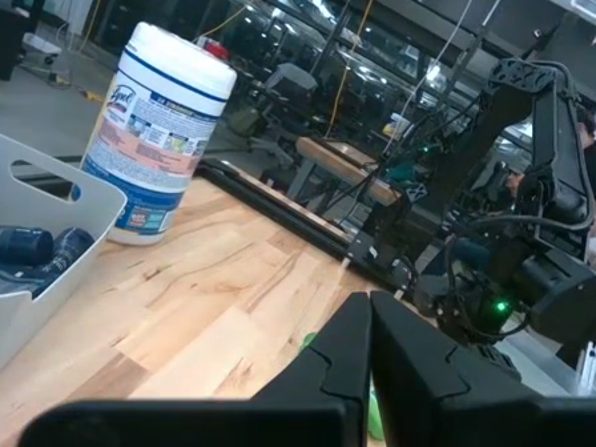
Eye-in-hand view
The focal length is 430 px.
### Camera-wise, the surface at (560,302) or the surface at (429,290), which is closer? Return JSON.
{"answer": "surface at (560,302)"}

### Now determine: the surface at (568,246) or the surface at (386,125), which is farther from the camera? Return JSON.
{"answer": "surface at (386,125)"}

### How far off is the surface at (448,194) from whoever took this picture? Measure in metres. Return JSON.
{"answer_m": 0.696}

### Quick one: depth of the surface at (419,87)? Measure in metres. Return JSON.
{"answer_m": 3.884}

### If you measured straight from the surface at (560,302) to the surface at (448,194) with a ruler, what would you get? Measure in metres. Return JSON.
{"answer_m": 0.333}

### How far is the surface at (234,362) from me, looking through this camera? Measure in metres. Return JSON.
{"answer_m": 0.391}

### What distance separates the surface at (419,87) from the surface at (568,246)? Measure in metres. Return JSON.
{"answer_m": 3.773}

